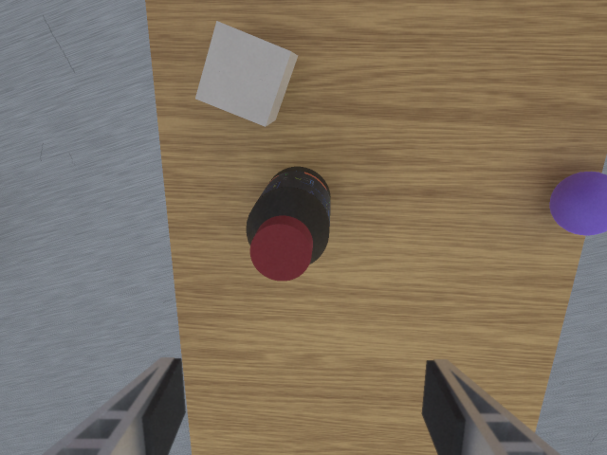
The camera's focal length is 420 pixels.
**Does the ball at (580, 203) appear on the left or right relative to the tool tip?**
Right.

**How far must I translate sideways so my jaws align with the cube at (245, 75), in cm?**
3 cm to the left.

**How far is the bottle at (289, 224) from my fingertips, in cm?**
10 cm.

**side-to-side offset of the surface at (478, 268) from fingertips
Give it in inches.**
5 in to the right.

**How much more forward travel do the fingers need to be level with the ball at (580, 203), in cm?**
15 cm.

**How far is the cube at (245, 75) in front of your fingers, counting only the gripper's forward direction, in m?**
0.15 m.

